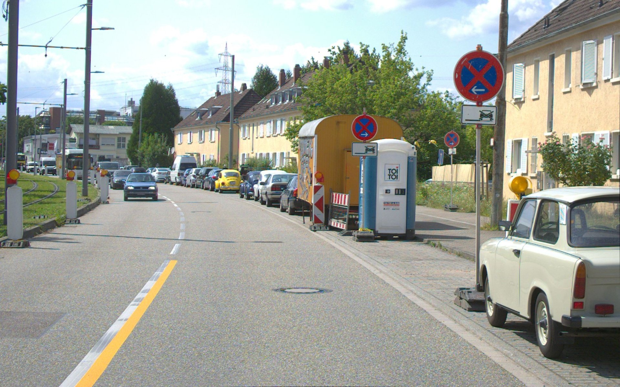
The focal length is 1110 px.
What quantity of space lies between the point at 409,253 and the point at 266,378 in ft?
44.1

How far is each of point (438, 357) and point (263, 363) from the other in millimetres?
1509

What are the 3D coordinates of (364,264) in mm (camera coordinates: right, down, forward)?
(964, 1264, 18727)

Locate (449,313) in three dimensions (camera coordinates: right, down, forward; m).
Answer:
(1.60, 1.39, 12.50)

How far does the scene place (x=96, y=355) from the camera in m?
9.23

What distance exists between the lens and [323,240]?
82.2ft

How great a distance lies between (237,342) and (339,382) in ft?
6.72

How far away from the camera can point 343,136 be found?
29.5m

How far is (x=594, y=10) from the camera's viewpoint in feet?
126

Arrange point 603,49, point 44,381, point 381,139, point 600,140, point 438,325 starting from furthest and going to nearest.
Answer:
point 603,49 → point 600,140 → point 381,139 → point 438,325 → point 44,381

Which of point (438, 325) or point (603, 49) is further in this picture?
point (603, 49)

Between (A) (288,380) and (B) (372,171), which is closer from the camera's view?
(A) (288,380)

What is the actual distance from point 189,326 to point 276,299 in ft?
8.44

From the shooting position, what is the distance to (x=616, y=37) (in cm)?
3396

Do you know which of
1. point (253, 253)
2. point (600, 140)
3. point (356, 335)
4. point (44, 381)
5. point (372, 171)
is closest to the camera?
point (44, 381)

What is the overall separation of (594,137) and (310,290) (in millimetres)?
23532

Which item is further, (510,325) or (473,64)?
(473,64)

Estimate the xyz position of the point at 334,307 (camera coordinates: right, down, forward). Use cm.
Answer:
(31, 137, 1292)

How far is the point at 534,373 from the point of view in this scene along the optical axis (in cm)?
865

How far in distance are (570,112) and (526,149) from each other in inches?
226

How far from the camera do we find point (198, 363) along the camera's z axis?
8936 millimetres

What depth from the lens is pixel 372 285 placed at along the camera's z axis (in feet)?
50.5

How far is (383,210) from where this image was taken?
25386 mm
